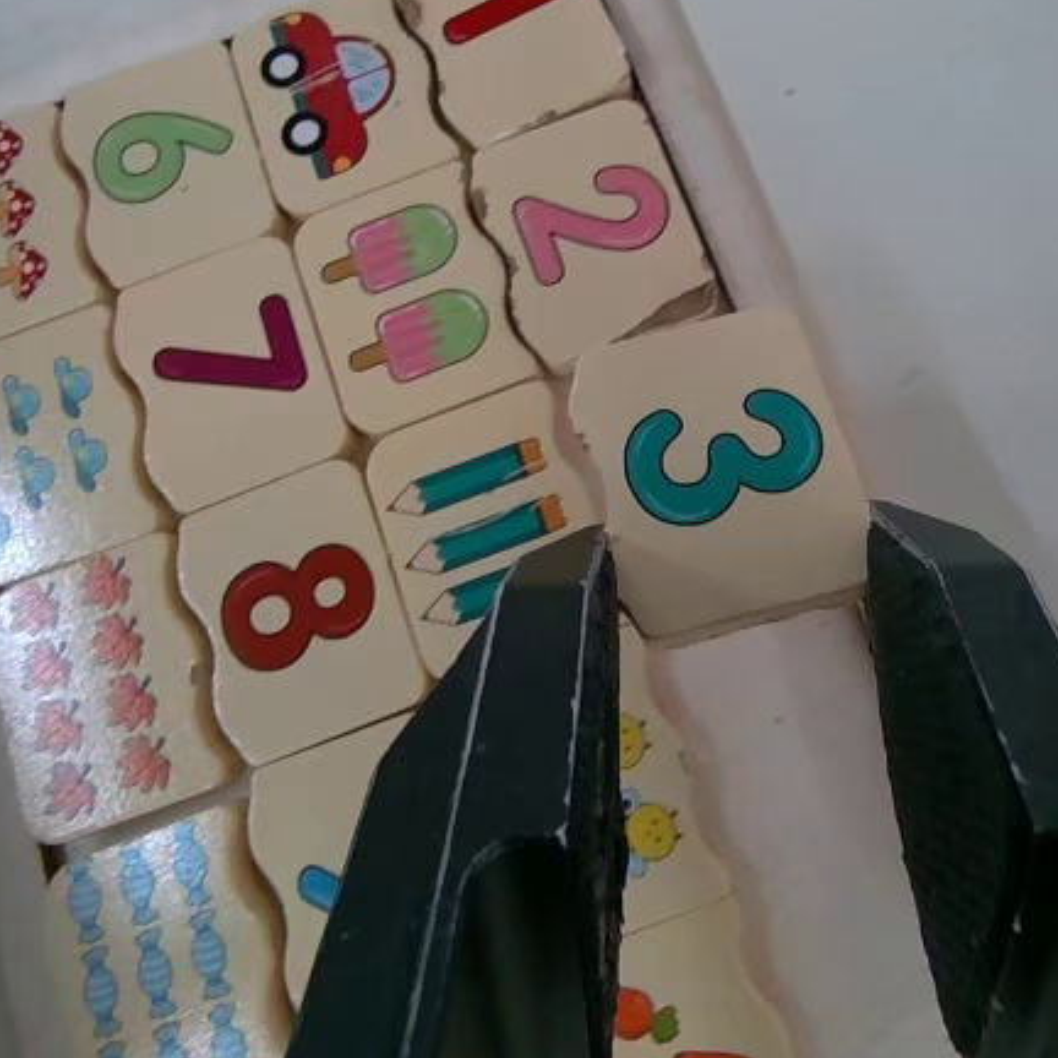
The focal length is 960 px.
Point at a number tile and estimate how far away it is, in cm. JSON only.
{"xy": [584, 204], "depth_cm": 13.4}
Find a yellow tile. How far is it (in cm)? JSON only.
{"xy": [334, 77], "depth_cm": 14.1}
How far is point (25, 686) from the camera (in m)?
0.13
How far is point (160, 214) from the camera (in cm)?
13.9
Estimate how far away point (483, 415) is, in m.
0.13
